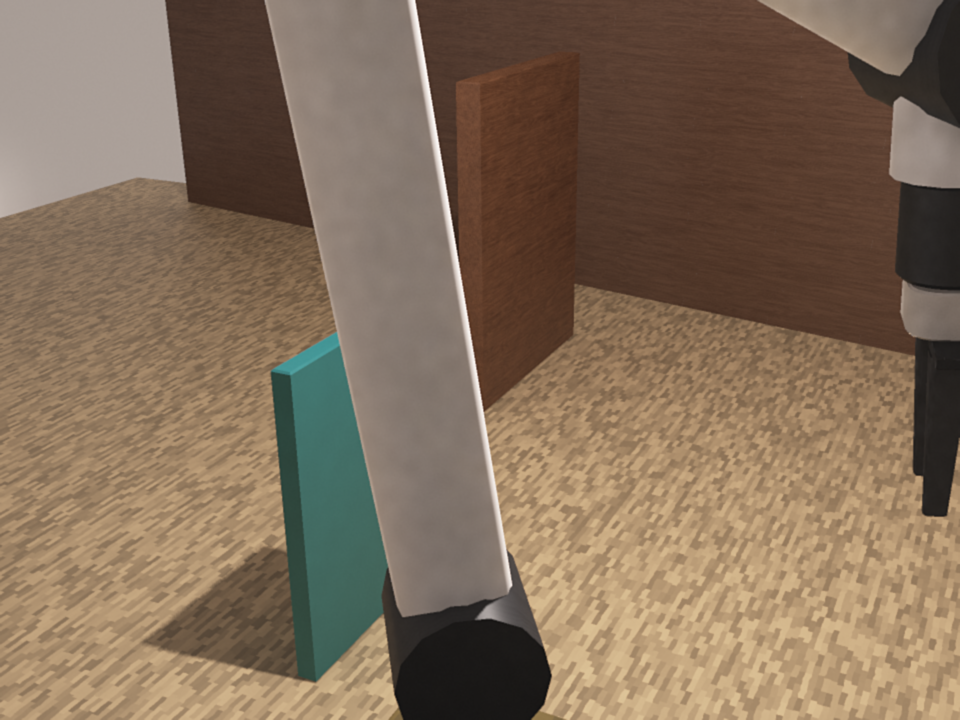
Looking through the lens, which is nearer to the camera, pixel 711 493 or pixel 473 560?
pixel 473 560

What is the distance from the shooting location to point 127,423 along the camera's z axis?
337.3 centimetres

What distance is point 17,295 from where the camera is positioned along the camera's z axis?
451.2 cm

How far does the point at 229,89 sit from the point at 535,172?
2547mm

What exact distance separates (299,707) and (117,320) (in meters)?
2.448

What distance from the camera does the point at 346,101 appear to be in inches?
19.24

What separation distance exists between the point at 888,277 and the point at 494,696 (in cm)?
348.6

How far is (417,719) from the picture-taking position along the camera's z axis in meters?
0.604

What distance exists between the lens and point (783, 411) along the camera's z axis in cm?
339.8

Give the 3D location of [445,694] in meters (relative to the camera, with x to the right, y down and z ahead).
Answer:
(-0.019, 0.182, 0.601)

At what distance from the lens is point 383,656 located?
230.9 centimetres

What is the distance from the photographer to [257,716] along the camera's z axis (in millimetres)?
2142

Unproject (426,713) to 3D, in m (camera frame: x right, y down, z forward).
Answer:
(-0.029, 0.193, 0.604)

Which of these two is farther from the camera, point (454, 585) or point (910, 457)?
point (910, 457)

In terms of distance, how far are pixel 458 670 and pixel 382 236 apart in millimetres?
242

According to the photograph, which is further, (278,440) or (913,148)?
(278,440)

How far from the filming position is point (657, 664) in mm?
2274

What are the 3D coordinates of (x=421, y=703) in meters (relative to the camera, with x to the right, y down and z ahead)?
(-0.032, 0.187, 0.601)

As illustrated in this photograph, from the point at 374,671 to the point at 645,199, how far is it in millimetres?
2493

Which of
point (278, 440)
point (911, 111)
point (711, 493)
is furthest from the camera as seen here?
point (711, 493)

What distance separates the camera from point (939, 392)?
596mm

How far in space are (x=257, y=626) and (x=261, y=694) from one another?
23.1cm

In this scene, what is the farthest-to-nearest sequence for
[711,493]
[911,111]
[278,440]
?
[711,493]
[278,440]
[911,111]
